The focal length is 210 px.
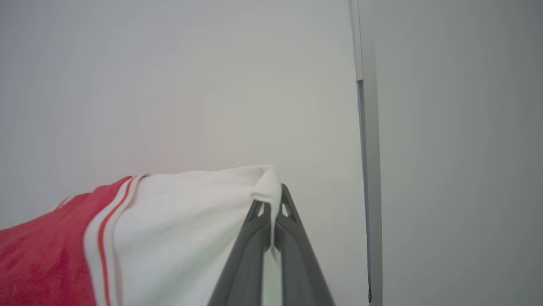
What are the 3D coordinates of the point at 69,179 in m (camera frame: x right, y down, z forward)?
(-0.319, 0.044, 0.324)

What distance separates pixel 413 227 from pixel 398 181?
83mm

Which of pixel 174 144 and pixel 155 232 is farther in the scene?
pixel 174 144

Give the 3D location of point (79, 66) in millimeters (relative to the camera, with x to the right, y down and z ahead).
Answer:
(-288, -129, 308)

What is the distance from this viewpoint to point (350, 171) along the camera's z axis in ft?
1.000

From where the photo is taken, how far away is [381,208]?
322 mm

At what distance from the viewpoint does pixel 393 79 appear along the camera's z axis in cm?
32.8

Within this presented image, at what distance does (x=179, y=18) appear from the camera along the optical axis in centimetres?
30.1

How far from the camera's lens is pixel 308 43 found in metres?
0.305

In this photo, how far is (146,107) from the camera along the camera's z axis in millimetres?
301

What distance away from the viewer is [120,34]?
30.2cm

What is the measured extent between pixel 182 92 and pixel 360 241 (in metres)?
0.336

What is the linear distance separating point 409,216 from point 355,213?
0.105 meters

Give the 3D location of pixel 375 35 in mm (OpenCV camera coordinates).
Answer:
(161, -177, 318)

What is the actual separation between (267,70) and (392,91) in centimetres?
19.9

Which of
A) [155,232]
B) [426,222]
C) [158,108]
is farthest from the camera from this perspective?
[426,222]

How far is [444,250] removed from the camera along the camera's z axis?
0.350m

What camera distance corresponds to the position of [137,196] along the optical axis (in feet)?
0.779

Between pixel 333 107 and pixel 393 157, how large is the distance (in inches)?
5.13

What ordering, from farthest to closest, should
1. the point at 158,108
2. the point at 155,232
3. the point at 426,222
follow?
the point at 426,222
the point at 158,108
the point at 155,232

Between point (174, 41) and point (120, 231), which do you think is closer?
point (120, 231)

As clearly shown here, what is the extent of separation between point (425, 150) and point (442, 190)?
73mm

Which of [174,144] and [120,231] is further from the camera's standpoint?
[174,144]
